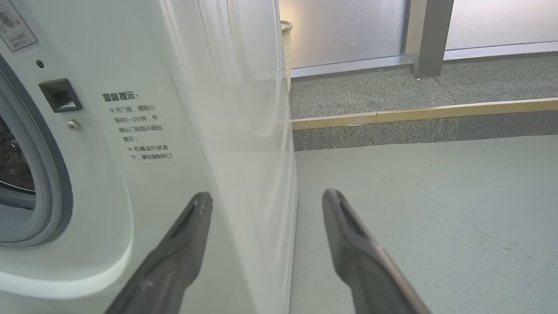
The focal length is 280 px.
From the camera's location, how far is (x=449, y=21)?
886mm

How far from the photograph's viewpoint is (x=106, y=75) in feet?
0.487

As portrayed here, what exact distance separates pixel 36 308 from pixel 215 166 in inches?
15.18

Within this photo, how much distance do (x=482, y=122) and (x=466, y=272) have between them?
1.629 feet

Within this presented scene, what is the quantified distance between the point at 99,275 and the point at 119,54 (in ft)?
0.904

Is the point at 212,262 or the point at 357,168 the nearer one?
the point at 212,262

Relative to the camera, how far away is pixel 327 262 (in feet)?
1.934

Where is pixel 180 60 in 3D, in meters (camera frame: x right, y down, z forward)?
(-0.052, -0.051, 0.146)

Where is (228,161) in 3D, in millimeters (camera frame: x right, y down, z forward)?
(-40, 3, 215)

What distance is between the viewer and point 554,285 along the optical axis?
0.502 m

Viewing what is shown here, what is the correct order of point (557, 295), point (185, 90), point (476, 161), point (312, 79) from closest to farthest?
point (185, 90) → point (557, 295) → point (476, 161) → point (312, 79)

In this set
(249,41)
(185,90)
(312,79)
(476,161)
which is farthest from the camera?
(312,79)

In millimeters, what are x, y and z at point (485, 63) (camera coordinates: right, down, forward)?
(738, -336, 1015)

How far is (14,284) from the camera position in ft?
1.128

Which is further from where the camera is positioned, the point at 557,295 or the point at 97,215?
the point at 557,295

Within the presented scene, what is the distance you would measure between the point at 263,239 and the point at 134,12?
0.258 metres

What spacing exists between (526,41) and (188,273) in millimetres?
1353

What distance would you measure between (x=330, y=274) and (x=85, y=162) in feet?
1.620

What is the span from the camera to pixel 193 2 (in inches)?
6.28

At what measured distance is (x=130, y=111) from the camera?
16.0 centimetres

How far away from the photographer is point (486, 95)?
845mm

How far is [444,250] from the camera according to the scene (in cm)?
59.2

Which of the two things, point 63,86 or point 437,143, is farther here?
point 437,143
